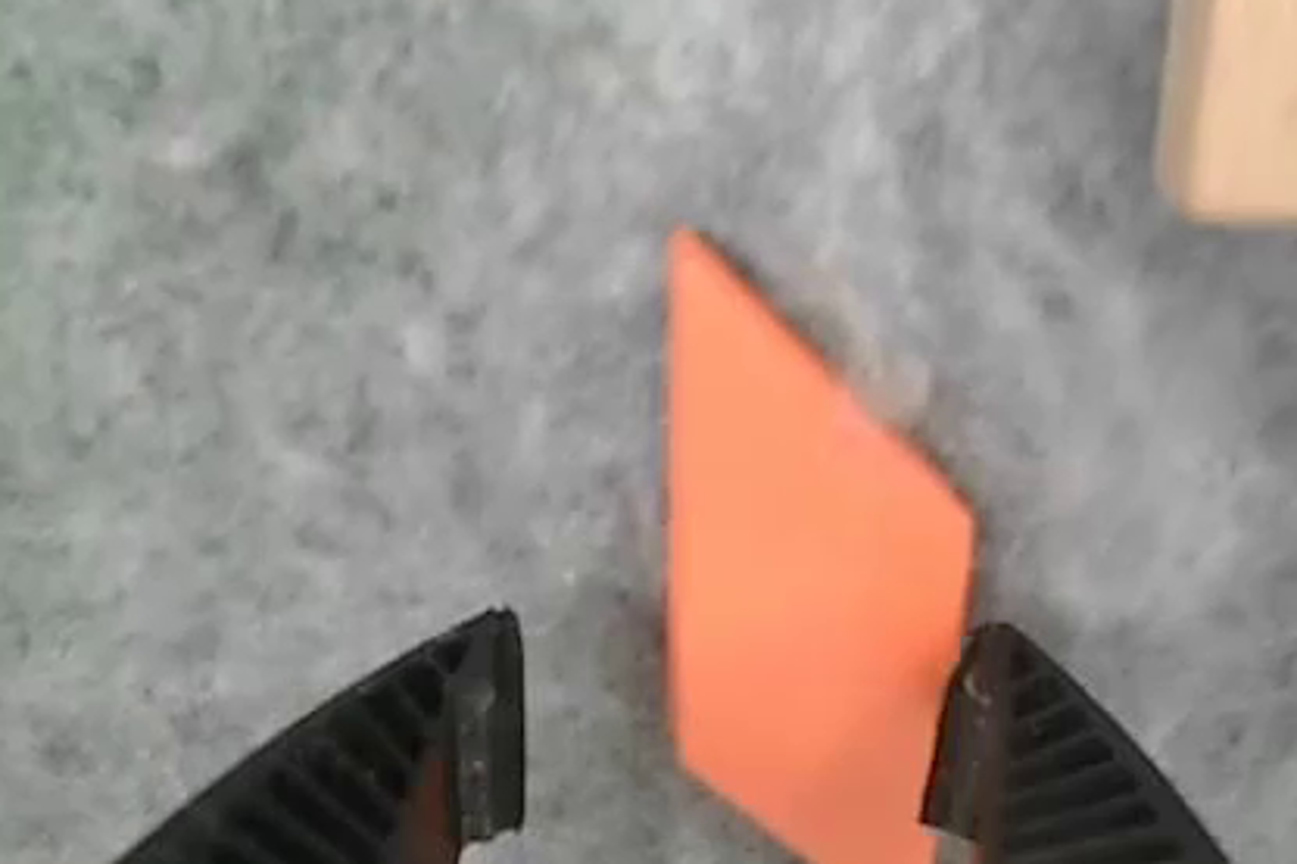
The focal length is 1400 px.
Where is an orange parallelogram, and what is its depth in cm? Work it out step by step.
Location: (812, 578)
Opposite edges: (665, 583), (974, 583)
Size in the image = 974 - 665 = 309 px
True size ≈ 2.7 cm
Depth = focal length * true size / size in the image = 1400 * 2.7 / 309 = 12.2 cm
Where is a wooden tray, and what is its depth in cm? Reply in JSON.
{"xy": [1273, 1], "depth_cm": 9.7}
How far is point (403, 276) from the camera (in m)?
0.118
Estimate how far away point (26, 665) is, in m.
0.139
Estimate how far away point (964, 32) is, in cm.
10.7
